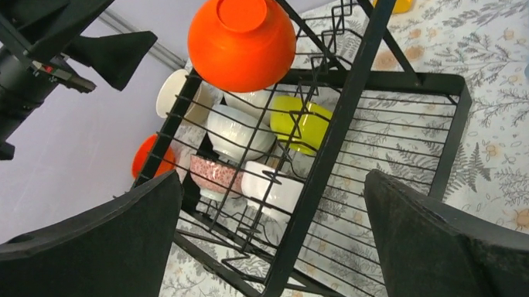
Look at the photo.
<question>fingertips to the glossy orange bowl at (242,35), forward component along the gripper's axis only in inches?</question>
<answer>Approx. 6.9 inches.</answer>
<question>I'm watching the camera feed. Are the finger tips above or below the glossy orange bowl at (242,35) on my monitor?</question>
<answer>Below.</answer>
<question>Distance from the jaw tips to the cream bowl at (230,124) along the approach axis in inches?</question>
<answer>Approx. 10.3 inches.</answer>
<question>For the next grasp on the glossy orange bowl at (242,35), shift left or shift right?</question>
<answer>Left.</answer>
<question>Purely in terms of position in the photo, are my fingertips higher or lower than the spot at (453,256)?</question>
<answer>Higher.</answer>
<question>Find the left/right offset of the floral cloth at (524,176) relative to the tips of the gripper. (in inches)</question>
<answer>10.5 inches to the right.</answer>
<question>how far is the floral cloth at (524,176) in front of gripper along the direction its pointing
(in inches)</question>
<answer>Approx. 4.3 inches.</answer>
